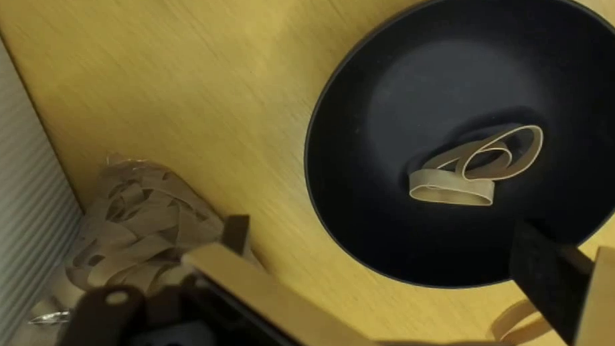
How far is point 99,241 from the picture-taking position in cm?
27.4

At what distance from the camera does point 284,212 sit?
356 millimetres

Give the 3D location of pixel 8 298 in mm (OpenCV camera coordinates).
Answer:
(-164, 69, 266)

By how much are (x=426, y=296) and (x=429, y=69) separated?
7.30 inches

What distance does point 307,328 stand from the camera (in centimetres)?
9.0

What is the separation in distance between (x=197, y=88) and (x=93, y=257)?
121mm

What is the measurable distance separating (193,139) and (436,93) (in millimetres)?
161

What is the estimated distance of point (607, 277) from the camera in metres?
0.113

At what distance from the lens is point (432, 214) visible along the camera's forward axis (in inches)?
12.92

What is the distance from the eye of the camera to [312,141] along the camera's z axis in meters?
0.262

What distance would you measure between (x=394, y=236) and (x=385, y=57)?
11.3cm

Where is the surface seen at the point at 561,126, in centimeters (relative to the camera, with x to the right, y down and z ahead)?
(14.9, -2.7, 29.3)

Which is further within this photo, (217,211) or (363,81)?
(217,211)

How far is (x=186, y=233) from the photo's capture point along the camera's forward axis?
0.986 ft

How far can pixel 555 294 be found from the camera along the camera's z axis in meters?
0.140

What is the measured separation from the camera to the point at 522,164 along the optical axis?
300mm

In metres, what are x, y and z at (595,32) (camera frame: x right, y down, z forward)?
(0.131, -0.064, 0.227)

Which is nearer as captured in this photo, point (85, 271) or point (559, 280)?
point (559, 280)

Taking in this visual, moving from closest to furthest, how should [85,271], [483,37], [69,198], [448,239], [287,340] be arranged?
[287,340]
[85,271]
[483,37]
[448,239]
[69,198]

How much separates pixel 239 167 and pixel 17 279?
5.87 inches

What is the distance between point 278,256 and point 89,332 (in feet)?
0.942

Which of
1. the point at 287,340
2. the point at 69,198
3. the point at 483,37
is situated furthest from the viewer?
the point at 69,198
